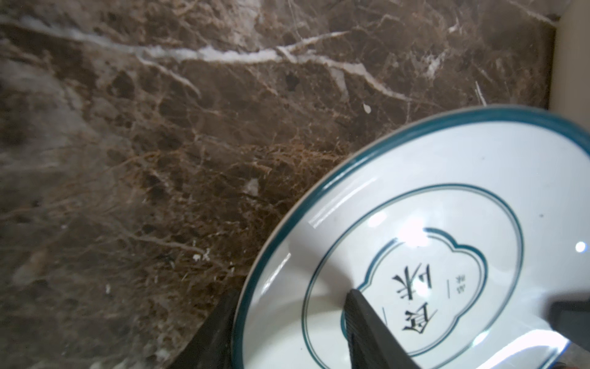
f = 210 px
| fingertips to the white plate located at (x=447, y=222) | 0.08 m |
